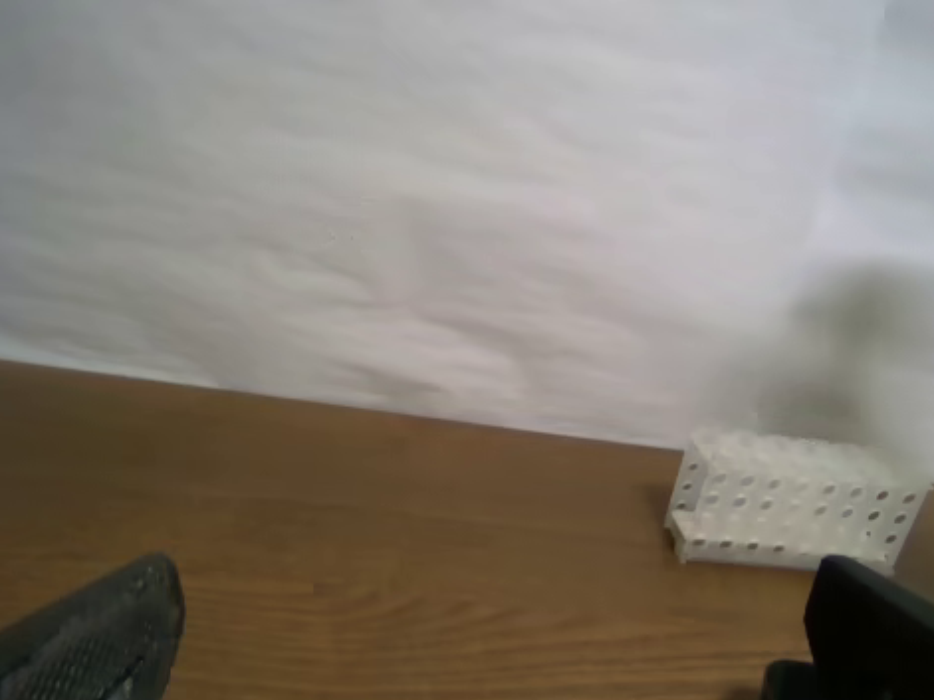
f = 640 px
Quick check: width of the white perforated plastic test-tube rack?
~10.2 centimetres.
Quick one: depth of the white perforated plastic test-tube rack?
~49.5 centimetres.
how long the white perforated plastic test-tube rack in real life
~18.7 centimetres.
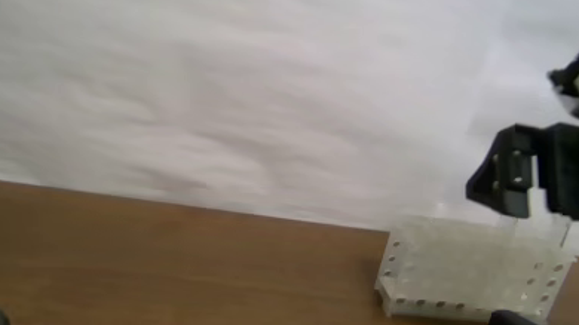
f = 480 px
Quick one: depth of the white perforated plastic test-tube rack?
~49.5 centimetres.
